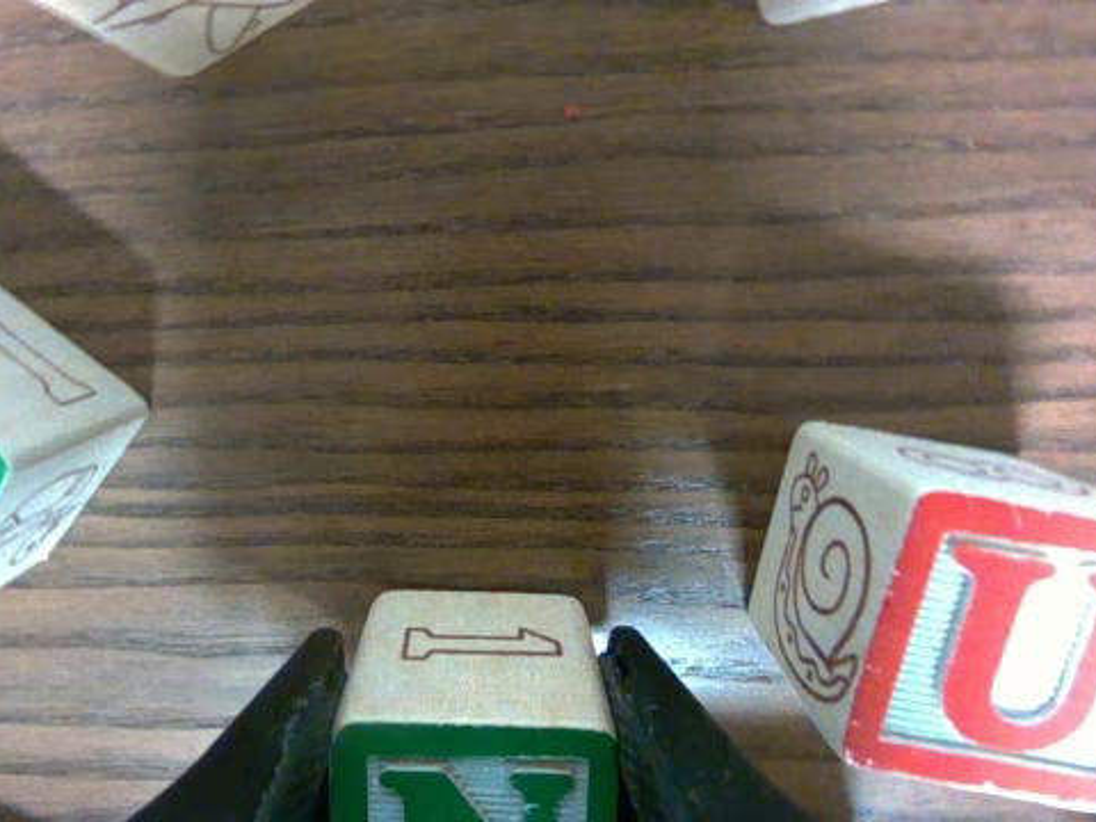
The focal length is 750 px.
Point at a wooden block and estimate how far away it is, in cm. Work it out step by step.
Pixel: (471, 731)
Opposite edges: (341, 706), (606, 706)
Size in pixels = 606 - 341 = 265 px
Actual size ≈ 2.8 cm
Depth = focal length × actual size / size in pixels = 750 × 2.8 / 265 = 7.9 cm
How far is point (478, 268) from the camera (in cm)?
9.6
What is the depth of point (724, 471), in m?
0.099
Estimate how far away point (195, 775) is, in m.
0.063
